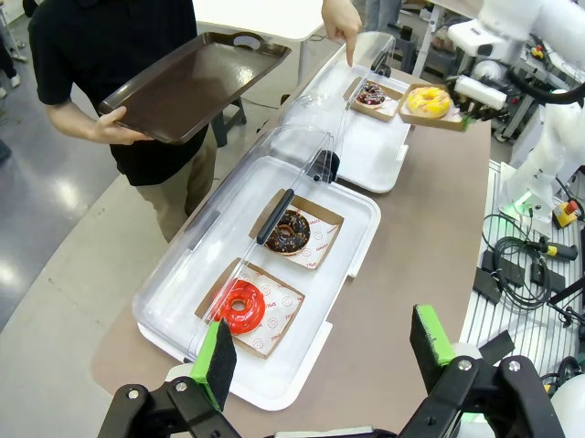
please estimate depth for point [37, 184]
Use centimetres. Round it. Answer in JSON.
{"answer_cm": 173}
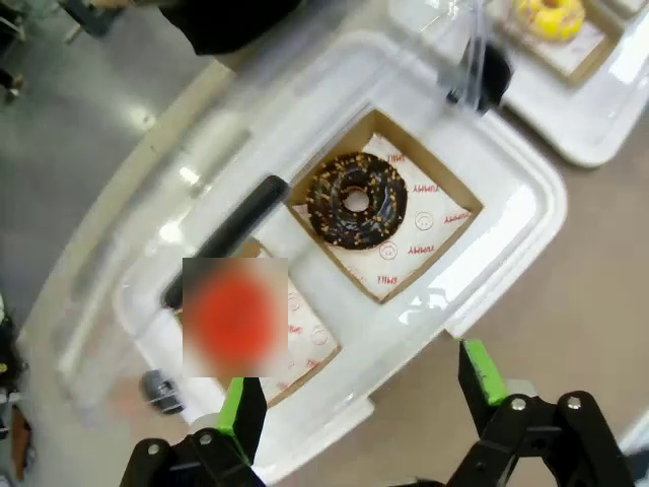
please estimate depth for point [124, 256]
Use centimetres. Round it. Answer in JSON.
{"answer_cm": 39}
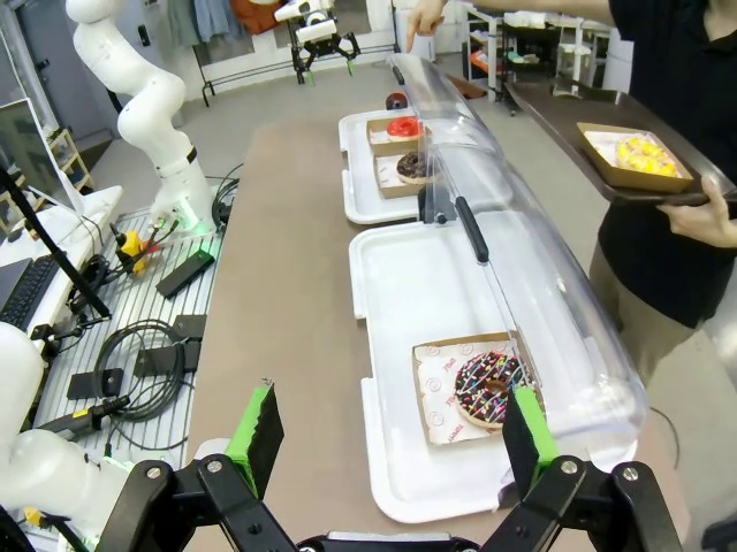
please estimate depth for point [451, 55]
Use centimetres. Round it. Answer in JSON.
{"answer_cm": 398}
